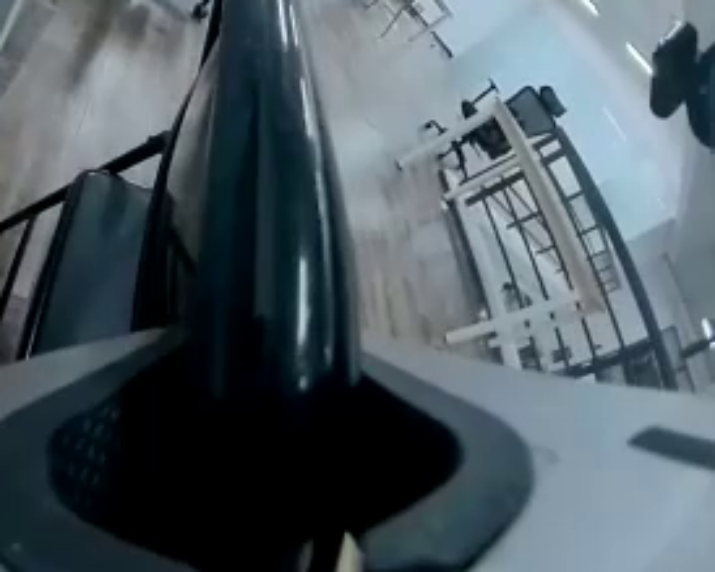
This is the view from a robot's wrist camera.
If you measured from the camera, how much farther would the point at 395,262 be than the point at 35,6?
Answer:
Around 1.40 m deeper.
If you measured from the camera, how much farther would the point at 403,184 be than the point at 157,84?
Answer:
Around 1.53 m deeper.
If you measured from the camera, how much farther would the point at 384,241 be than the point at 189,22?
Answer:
Around 0.81 m deeper.
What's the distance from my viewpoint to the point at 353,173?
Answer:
2.02 m or so.
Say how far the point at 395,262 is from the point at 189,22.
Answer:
Close to 1.50 m.
